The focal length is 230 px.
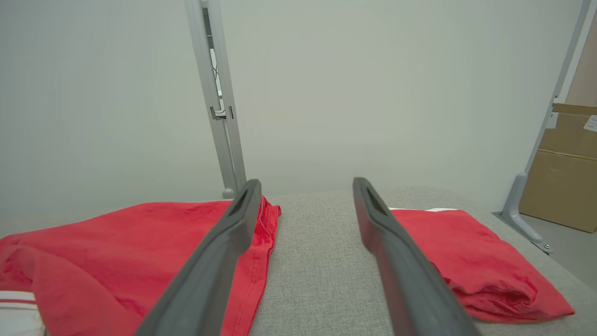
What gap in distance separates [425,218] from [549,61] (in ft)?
2.469

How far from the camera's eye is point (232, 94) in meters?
0.637

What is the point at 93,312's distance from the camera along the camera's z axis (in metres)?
0.207

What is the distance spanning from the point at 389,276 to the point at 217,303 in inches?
2.01

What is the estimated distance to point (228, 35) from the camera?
1.891 feet

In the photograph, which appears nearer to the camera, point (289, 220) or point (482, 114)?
point (289, 220)

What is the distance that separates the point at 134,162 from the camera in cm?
70.8

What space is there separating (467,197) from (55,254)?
3.494 feet

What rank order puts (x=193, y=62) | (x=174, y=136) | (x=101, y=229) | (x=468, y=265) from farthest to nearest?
(x=174, y=136)
(x=193, y=62)
(x=101, y=229)
(x=468, y=265)

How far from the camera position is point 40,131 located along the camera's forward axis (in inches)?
25.78

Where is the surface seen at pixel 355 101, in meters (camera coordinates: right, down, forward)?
(0.168, -0.189, 0.658)

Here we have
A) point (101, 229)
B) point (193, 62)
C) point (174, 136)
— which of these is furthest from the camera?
point (174, 136)

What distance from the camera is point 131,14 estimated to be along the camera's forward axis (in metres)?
0.547

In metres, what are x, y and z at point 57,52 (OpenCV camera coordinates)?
(-0.635, -0.306, 0.572)

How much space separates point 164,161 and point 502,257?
0.801 meters

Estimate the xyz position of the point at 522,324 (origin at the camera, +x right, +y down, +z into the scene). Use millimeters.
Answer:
(226, 156, 213)

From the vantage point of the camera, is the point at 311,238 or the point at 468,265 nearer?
the point at 468,265

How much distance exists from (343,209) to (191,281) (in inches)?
14.15

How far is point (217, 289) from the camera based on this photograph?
6.3cm

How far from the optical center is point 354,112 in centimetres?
67.0

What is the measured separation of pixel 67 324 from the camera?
0.661 ft

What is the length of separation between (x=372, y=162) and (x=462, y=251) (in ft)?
1.645

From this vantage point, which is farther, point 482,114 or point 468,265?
point 482,114
